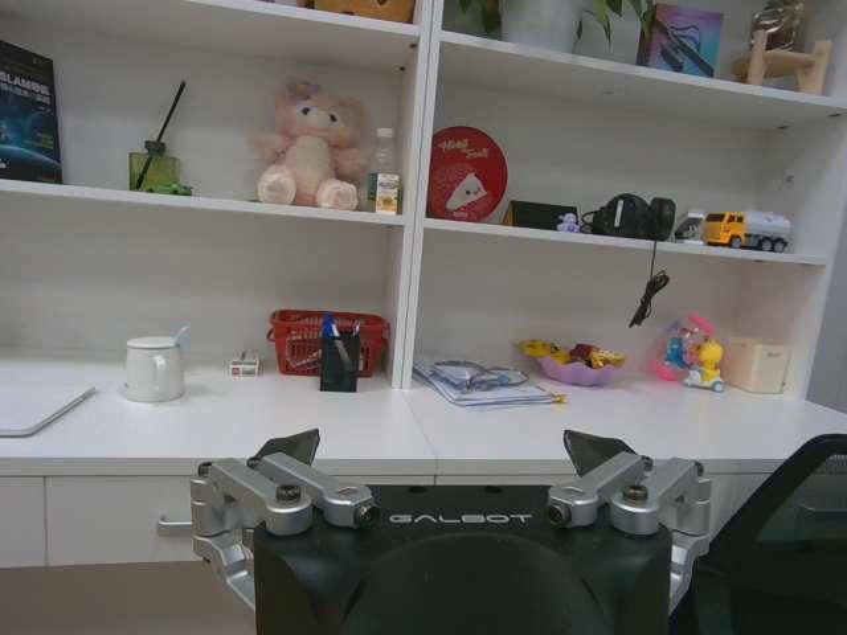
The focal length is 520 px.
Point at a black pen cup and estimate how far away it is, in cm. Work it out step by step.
Pixel: (339, 360)
Edge pixels: (338, 392), (341, 332)
Apparent size = √((341 - 338)² + (392 - 332)²) = 60 px
True size ≈ 11.6 cm
Distance = focal length · true size / apparent size = 520 · 11.6 / 60 = 100.5 cm
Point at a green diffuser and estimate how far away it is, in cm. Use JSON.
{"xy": [156, 166], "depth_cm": 108.0}
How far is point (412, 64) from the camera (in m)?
1.027
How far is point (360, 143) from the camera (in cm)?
117.7
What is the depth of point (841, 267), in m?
1.466
